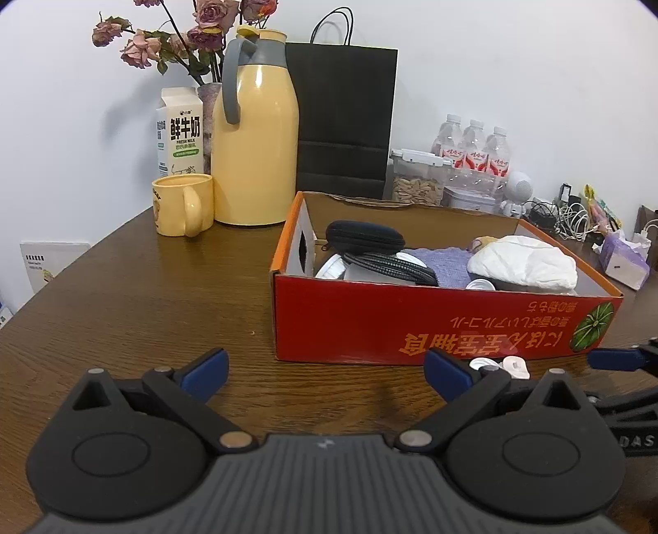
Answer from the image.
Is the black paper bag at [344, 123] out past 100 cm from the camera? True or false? false
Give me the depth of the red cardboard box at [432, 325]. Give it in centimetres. It's about 19 cm away.
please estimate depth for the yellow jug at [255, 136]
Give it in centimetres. Around 40 cm.
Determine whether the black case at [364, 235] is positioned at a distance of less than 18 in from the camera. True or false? true
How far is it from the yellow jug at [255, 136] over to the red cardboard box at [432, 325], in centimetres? Roughly 35 cm.
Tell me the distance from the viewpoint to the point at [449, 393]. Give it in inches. Looks like 4 in.
